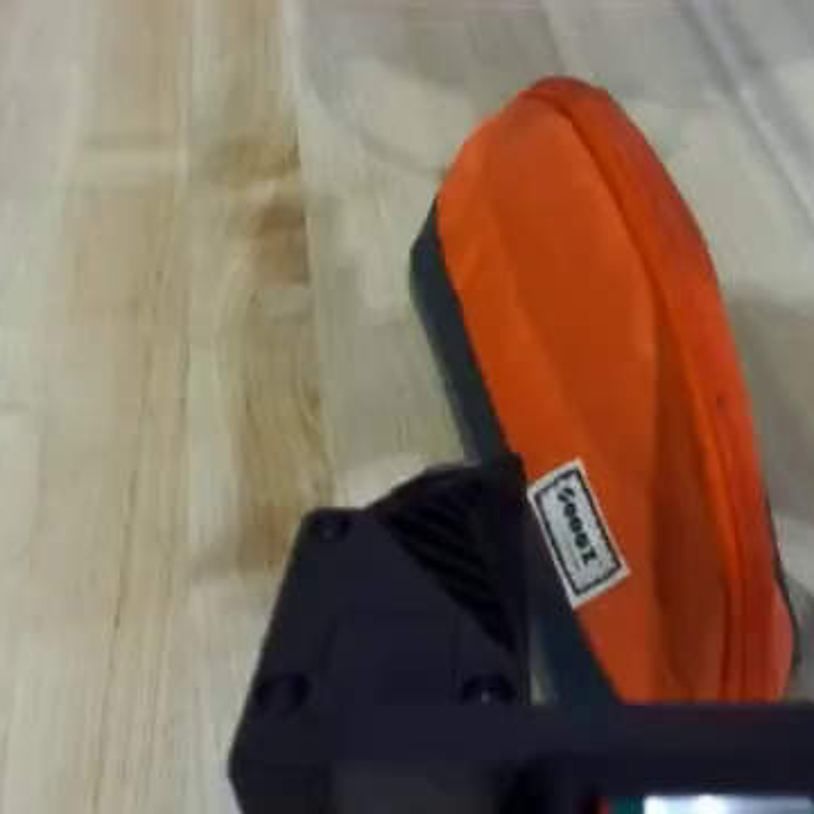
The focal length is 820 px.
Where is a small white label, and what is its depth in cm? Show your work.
Position in the image: (564, 498)
Endpoints: (550, 473), (601, 591)
Apparent span = sqrt((601 - 550)**2 + (591 - 473)**2) = 129 px
Actual span ~ 3.7 cm
Depth = focal length * actual span / apparent span = 820 * 3.7 / 129 = 23.5 cm
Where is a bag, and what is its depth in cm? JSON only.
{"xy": [568, 297], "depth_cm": 24.4}
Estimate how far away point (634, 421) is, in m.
0.22
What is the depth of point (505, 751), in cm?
12.1
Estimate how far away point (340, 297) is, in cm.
32.3
